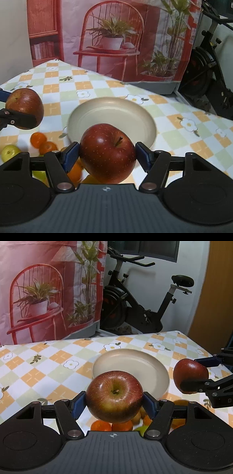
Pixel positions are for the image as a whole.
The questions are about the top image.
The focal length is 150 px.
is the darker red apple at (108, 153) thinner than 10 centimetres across Yes.
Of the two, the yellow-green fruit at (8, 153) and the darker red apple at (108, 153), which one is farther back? Out of the yellow-green fruit at (8, 153) and the darker red apple at (108, 153), the one further from the camera is the yellow-green fruit.
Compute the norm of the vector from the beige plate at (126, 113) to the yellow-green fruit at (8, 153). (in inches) As the crow flies, the beige plate at (126, 113) to the yellow-green fruit at (8, 153) is 11.3 inches.
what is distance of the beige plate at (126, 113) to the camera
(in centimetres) From the lens, the beige plate at (126, 113) is about 36.8 centimetres away.
